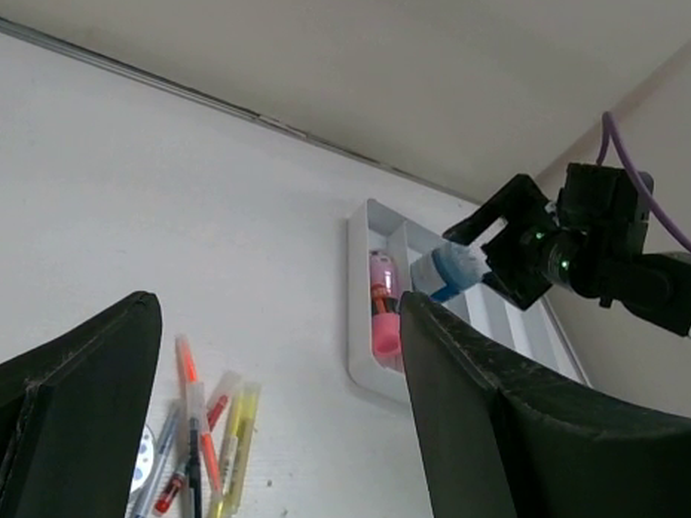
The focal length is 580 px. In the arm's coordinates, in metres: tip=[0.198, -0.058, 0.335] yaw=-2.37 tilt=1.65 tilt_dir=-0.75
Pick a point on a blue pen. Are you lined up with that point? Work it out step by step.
Blue pen: pixel (140, 511)
Spot straight below the gripper: below the picture
Error right in the picture ≈ 0.070 m
Error up in the picture ≈ 0.058 m
Picture right, in the arm's axes = (cos(yaw), sin(yaw)) = (cos(-2.37), sin(-2.37)) = (-0.717, -0.697)
Picture up, in the arm's axes = (-sin(yaw), cos(yaw)) = (0.697, -0.717)
Move = error right · picture right + error up · picture up = 0.070 · (-0.717, -0.697) + 0.058 · (0.697, -0.717) = (-0.010, -0.090) m
Goal = tip + move = (0.198, -0.058) + (-0.010, -0.090) = (0.188, -0.148) m
Length of the move = √((-0.010)² + (-0.090)²) = 0.091 m
Lined up (within 0.02 m)? 0.091 ≥ 0.02, so no
